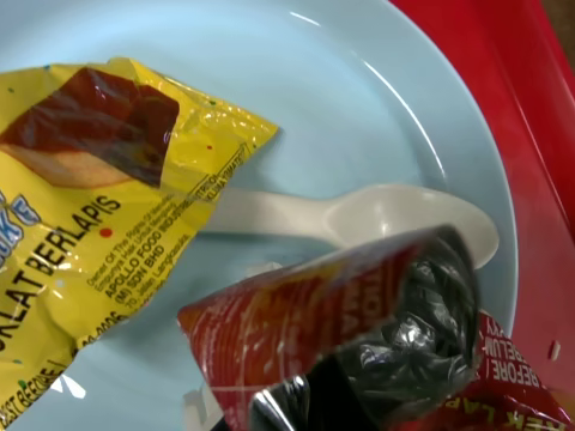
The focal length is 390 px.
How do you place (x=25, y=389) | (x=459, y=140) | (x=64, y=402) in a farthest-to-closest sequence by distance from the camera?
(x=459, y=140) > (x=64, y=402) > (x=25, y=389)

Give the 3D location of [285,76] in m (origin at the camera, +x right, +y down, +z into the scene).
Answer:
(-0.001, -0.050, 0.139)

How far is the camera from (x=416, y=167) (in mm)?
136

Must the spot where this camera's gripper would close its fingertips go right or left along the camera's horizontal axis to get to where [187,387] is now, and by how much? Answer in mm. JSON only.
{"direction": "left", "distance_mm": 32}

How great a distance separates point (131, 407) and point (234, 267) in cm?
4.9

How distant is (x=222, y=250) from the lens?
0.405ft

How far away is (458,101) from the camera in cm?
13.1

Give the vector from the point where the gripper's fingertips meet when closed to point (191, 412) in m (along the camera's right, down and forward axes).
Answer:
(-0.030, 0.022, 0.016)

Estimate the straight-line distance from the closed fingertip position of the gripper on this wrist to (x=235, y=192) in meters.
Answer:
0.053

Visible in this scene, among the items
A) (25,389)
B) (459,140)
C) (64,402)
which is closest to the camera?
(25,389)

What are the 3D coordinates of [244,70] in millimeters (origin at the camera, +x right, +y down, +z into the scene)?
(-15, -51, 137)

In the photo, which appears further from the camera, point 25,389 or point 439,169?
point 439,169

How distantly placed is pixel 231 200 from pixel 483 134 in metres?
0.086

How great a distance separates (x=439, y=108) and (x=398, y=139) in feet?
0.057

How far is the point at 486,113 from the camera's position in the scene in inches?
5.83

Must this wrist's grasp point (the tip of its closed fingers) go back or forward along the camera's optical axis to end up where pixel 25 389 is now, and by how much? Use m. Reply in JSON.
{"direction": "back", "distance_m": 0.021}

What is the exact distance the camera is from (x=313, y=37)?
5.60 inches

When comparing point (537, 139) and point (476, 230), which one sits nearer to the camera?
point (476, 230)

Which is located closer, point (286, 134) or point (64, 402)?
point (64, 402)

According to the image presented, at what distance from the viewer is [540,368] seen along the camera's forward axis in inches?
5.22

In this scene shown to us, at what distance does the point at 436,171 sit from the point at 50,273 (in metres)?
0.118

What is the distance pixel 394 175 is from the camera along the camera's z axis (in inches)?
5.30

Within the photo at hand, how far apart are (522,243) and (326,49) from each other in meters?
0.102

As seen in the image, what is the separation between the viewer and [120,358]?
0.376ft

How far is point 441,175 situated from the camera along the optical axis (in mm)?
134

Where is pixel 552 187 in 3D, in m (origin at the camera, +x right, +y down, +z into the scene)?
(0.104, -0.011, 0.147)

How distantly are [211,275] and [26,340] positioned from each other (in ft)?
0.181
